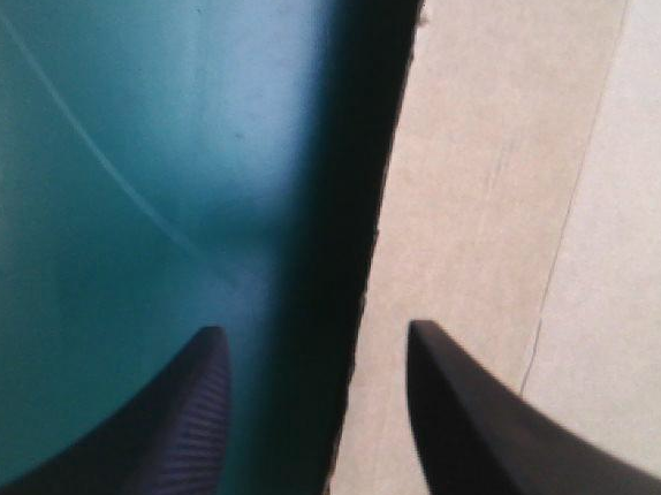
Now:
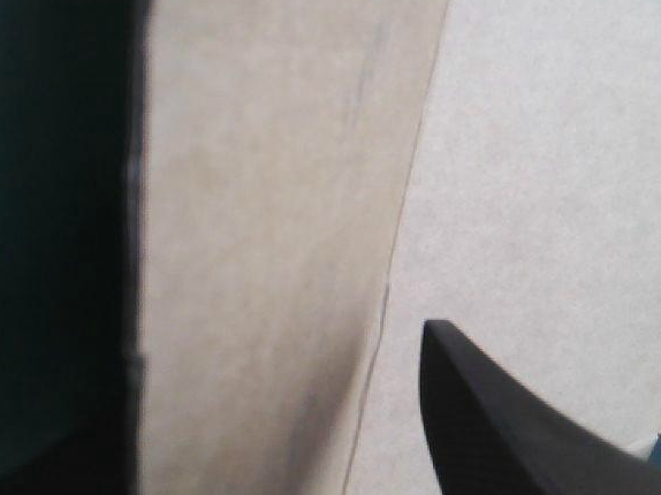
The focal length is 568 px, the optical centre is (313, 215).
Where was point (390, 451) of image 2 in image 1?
hidden
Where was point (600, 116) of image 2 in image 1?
out of view
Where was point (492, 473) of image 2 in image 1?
on the gripper
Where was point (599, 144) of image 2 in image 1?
out of view
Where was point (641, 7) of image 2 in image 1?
out of view
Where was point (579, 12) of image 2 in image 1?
out of view
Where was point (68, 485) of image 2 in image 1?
on the gripper
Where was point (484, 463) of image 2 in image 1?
on the gripper
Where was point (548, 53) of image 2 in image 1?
out of view
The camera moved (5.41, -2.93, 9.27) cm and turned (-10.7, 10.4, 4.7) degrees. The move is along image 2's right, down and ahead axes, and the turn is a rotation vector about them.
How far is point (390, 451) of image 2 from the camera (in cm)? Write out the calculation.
In image 1: hidden, so can't triangulate
Depth ≈ 17.8 cm
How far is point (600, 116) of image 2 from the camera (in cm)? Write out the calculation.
In image 1: out of view, so can't triangulate
Depth ≈ 17.0 cm
